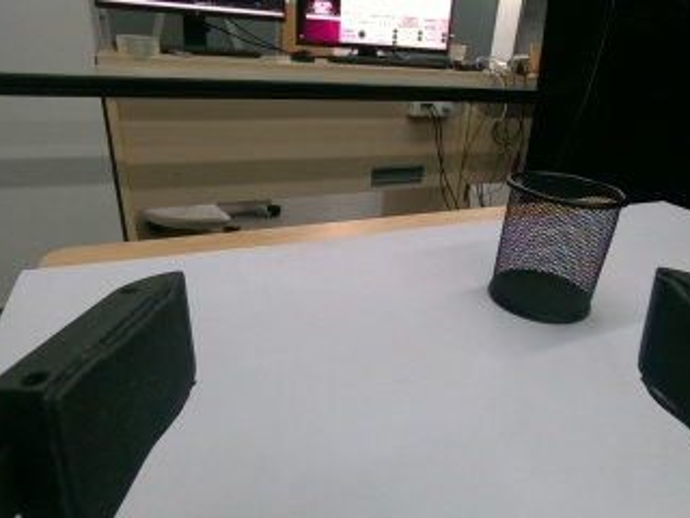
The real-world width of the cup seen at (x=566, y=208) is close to 3.0 in.
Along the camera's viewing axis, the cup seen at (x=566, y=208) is 12.8 in out.
